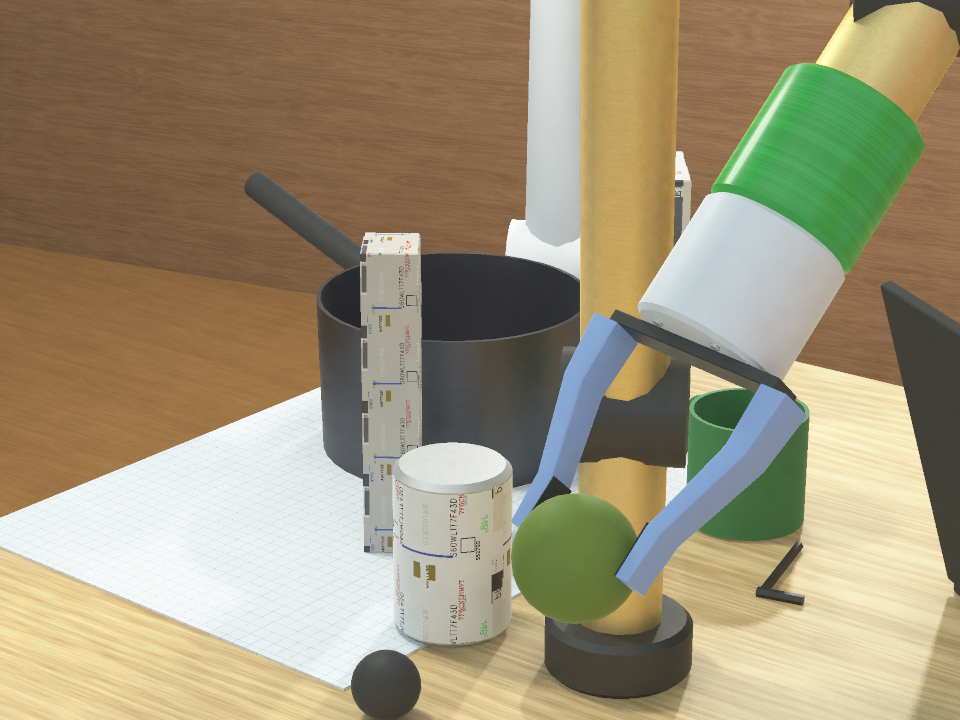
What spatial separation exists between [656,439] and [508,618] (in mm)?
190

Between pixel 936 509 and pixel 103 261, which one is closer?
pixel 936 509

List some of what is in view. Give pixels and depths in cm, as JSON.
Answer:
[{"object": "can", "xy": [452, 544], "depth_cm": 148.9}]

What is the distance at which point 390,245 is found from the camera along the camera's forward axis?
1.59 meters

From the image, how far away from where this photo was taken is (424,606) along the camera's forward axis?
1508 millimetres

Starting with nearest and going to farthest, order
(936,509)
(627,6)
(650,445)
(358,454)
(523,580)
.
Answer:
(523,580)
(627,6)
(650,445)
(936,509)
(358,454)

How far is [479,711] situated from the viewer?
144.7 cm

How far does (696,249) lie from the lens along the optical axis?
42.18 inches

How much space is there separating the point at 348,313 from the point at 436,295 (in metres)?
0.08

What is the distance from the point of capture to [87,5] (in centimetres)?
449.8

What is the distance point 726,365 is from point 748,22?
116.41 inches

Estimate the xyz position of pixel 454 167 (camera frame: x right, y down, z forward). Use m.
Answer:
(-0.044, -0.335, 4.275)

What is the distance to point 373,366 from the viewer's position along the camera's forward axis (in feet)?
5.25

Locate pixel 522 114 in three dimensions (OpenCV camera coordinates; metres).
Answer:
(0.072, -0.418, 4.184)

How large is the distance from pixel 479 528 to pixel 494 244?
2817 mm

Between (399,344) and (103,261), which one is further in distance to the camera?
(103,261)

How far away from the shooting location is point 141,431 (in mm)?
3870

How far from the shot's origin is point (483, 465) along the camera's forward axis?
59.34 inches
